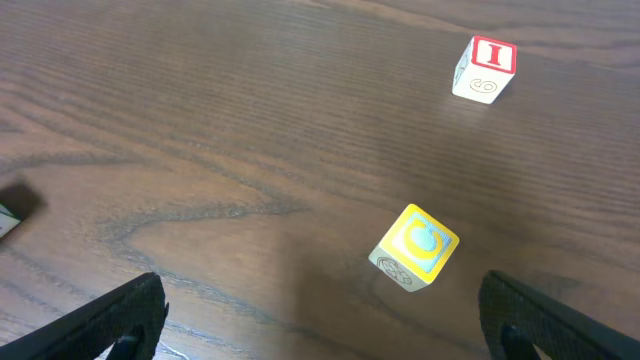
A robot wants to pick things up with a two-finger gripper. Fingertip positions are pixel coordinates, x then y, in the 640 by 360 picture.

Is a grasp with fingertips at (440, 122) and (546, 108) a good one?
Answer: No

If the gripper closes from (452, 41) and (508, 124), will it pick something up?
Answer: Yes

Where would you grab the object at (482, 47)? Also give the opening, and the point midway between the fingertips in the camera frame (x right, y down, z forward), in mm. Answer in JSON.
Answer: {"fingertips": [[441, 69], [512, 88]], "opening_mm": 53, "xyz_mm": [117, -73, 236]}

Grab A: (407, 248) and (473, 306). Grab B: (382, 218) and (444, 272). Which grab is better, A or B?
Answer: B

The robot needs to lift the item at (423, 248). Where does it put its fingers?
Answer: [[368, 222], [446, 285]]

